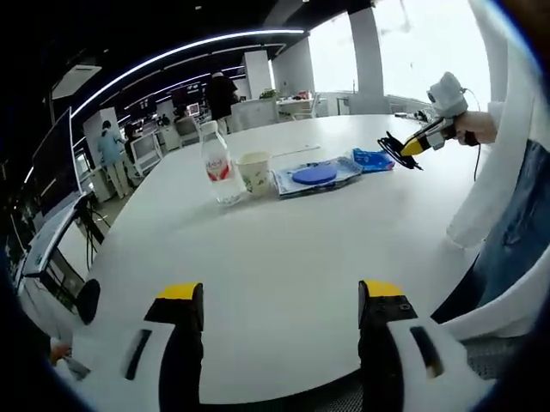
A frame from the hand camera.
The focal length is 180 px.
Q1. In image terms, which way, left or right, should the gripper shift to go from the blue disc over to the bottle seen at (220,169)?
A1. Left.

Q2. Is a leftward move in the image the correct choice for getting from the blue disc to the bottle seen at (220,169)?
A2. Yes.

